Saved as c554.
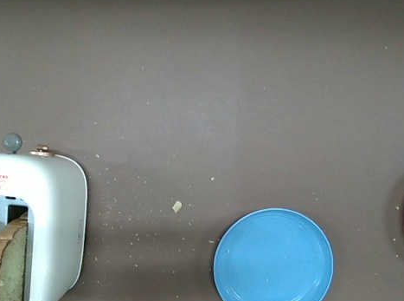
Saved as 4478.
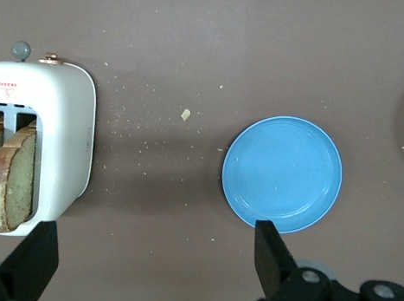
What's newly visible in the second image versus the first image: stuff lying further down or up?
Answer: down
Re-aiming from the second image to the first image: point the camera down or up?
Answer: up
